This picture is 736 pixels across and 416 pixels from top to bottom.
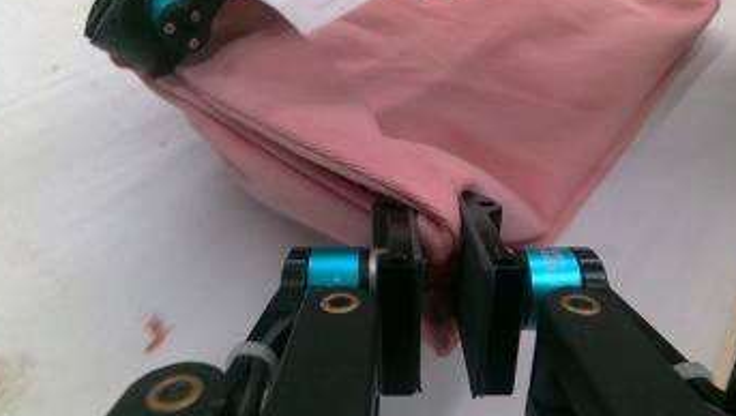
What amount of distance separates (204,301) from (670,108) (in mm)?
247

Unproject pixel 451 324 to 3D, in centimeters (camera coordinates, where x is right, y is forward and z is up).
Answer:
(1.9, 10.2, -2.6)

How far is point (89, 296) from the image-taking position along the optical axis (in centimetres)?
16.1

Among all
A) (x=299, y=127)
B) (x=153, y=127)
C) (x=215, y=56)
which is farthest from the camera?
(x=153, y=127)

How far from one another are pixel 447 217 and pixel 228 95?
7.8 centimetres

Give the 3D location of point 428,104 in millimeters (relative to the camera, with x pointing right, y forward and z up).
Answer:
(30, 229, 51)

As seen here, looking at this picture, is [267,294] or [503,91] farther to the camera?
[503,91]

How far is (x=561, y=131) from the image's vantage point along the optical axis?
0.22 m

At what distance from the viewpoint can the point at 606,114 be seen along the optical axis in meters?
0.23

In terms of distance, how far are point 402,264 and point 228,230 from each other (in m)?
0.12

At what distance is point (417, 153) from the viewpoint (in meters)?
0.12

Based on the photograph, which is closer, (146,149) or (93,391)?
(93,391)

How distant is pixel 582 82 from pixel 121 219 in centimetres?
22.7

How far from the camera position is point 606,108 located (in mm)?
230

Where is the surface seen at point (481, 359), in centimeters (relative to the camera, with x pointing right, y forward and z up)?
(2.0, 8.0, -2.7)

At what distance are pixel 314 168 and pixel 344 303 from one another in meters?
0.06

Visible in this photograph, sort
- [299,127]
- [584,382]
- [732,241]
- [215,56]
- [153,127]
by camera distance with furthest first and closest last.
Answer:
1. [153,127]
2. [732,241]
3. [215,56]
4. [299,127]
5. [584,382]

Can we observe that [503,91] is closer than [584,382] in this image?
No

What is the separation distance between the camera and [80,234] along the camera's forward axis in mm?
178

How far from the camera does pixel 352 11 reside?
0.936 feet

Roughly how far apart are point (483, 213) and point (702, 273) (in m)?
0.13

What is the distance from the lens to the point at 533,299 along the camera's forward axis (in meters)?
0.08

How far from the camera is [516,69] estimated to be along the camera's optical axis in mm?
249
